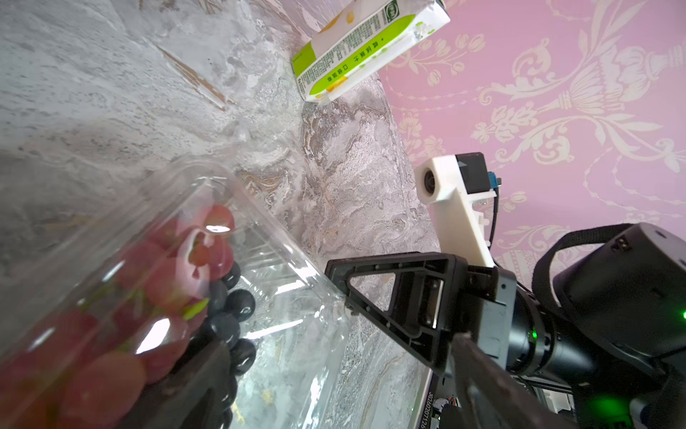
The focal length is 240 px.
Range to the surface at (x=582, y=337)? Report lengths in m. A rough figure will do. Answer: Around 0.16m
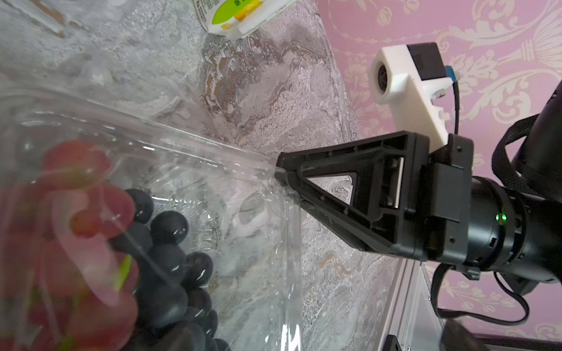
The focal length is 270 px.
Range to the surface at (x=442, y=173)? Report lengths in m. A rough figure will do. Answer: Around 0.13m
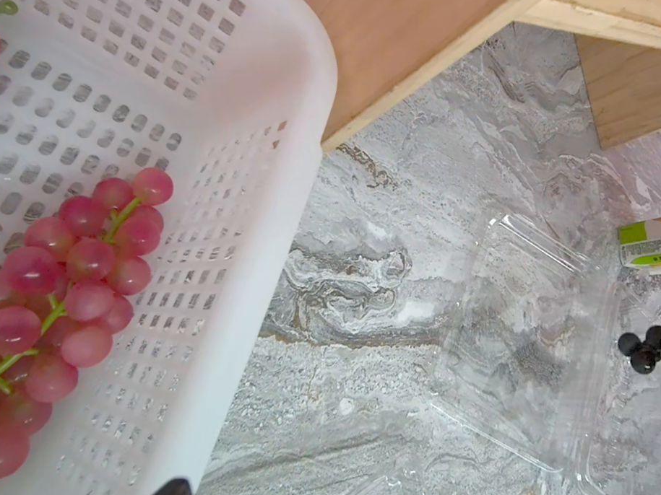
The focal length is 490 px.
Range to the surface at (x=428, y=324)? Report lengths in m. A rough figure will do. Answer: Around 0.37m
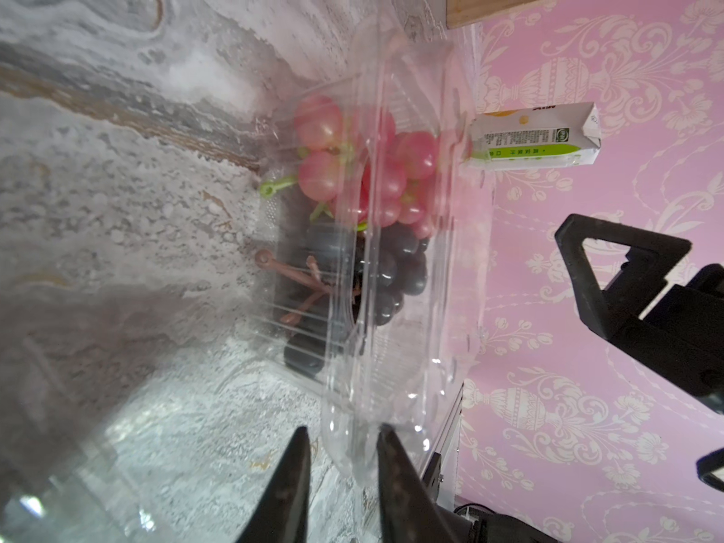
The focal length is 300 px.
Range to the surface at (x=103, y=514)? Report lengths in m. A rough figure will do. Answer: Around 0.09m
